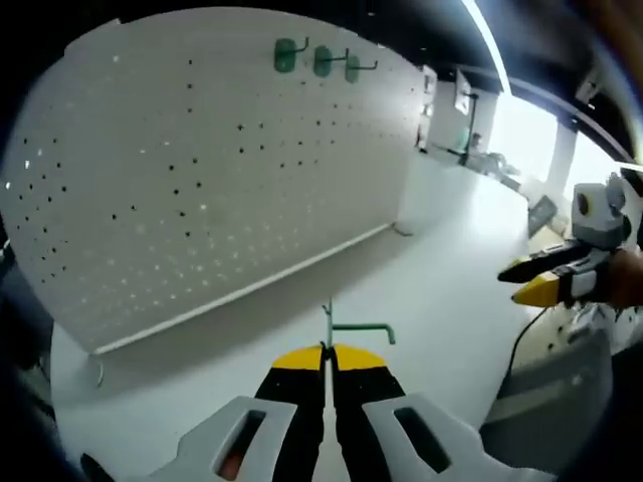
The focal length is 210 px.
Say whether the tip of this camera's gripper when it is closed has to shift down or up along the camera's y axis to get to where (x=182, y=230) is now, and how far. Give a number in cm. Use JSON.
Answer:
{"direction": "up", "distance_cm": 6.8}

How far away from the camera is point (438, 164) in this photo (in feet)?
4.361

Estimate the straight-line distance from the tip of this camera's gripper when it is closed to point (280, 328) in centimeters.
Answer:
18.4

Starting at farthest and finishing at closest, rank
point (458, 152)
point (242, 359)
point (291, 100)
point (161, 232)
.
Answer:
point (458, 152) → point (242, 359) → point (291, 100) → point (161, 232)

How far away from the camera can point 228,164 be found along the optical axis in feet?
0.692

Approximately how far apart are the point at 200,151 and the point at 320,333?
0.905 ft

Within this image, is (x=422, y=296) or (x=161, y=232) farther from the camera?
(x=422, y=296)

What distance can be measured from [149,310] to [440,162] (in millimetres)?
1852

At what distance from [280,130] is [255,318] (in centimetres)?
26.1

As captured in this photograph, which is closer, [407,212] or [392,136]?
[392,136]

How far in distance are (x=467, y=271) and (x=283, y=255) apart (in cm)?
39.4

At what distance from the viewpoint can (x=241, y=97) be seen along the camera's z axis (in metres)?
0.176

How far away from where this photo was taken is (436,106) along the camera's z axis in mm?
3593

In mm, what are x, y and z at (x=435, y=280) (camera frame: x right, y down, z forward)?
(218, 70, 377)

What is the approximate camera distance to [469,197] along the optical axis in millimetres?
824

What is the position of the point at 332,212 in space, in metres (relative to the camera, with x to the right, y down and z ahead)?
(0.012, -0.056, 0.366)

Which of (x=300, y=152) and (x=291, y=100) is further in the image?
(x=300, y=152)

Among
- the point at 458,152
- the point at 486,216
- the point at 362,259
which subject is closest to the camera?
the point at 362,259

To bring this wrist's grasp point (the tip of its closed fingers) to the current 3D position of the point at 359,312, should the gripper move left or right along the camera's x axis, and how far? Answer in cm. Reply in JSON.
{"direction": "right", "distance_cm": 5.5}

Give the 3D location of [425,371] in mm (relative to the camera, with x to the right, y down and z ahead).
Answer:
(138, 173, 232)

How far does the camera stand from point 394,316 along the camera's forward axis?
31.0cm

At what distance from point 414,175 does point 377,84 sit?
79.6cm

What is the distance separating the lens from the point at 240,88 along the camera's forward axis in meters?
0.168

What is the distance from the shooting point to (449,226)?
0.564 metres

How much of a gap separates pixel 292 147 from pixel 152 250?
0.718ft

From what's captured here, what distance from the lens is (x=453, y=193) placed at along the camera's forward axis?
82.4cm

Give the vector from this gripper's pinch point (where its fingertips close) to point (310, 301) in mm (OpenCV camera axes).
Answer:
(-19, 39, 203)
